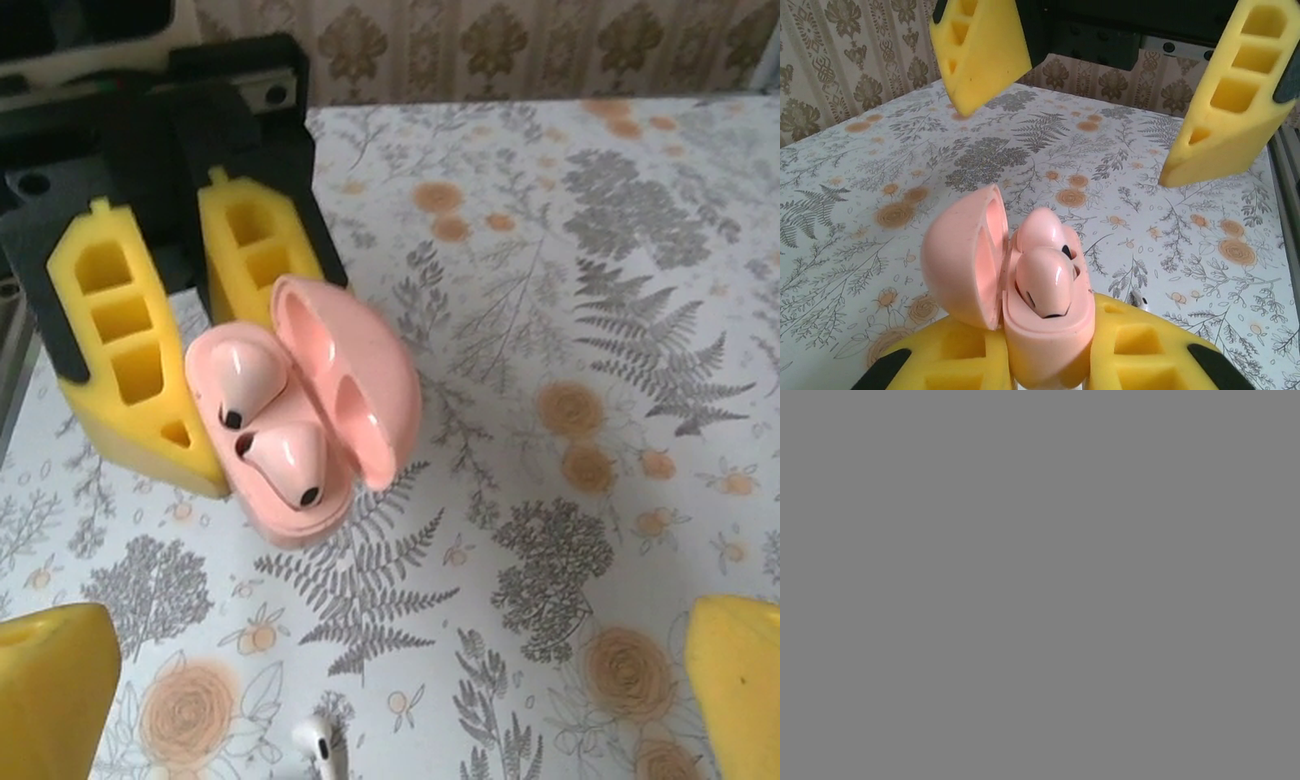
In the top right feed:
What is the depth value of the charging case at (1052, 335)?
6.1 cm
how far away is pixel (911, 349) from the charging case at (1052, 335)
3.0 cm
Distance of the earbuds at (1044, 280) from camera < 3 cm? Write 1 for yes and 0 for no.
0
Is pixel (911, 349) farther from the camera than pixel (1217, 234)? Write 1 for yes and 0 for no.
0
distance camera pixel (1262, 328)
28.2 cm
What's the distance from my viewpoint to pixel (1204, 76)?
9.5 cm
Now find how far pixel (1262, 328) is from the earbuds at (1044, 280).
31.1 cm
